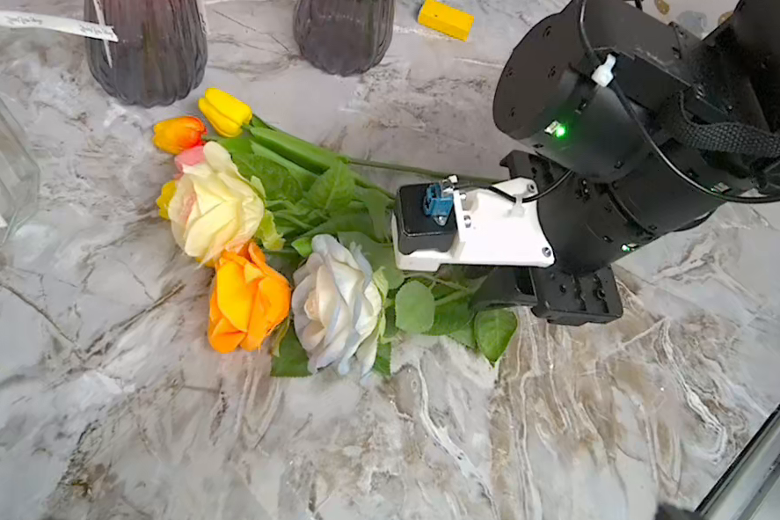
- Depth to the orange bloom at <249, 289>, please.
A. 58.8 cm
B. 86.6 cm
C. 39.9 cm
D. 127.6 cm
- C.
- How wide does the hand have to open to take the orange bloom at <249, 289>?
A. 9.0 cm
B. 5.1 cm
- B.
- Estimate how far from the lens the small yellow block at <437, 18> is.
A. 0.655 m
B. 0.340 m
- A.
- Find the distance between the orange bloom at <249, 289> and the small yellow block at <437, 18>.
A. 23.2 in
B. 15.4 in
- B.
